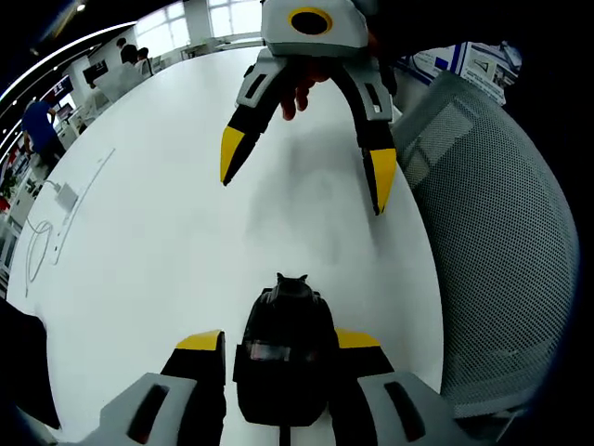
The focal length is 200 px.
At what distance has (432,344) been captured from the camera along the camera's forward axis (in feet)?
0.447

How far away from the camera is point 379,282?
0.561 ft

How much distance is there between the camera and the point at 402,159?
29.6 cm

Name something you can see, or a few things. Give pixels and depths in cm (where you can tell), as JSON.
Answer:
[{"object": "case", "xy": [283, 359], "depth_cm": 6.8}, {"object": "grey mesh chair", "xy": [493, 260]}]

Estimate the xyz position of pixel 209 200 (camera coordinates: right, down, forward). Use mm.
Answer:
(-90, -41, 218)

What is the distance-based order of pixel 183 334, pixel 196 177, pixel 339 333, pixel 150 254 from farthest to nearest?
pixel 196 177, pixel 150 254, pixel 183 334, pixel 339 333

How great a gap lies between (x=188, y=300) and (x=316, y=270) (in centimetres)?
12.4

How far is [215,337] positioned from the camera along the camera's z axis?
0.300 ft

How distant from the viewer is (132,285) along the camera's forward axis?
166 mm

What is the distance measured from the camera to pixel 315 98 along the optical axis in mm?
360

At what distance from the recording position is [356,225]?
0.201 metres

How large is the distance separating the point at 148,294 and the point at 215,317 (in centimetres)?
8.2

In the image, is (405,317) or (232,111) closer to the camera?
(405,317)

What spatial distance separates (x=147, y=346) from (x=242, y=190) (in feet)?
0.670

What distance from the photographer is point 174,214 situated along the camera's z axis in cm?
21.0

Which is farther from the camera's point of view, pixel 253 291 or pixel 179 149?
pixel 179 149

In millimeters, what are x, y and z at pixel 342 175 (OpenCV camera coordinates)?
(73, -76, 236)

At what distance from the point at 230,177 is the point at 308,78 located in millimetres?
120
